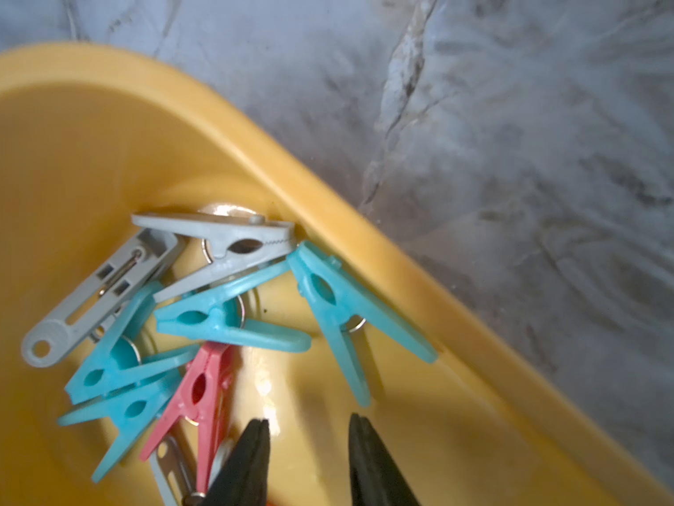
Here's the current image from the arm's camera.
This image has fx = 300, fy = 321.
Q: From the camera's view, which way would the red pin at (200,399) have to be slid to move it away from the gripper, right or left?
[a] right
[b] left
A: b
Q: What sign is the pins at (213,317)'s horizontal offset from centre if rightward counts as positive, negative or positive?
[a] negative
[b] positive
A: a
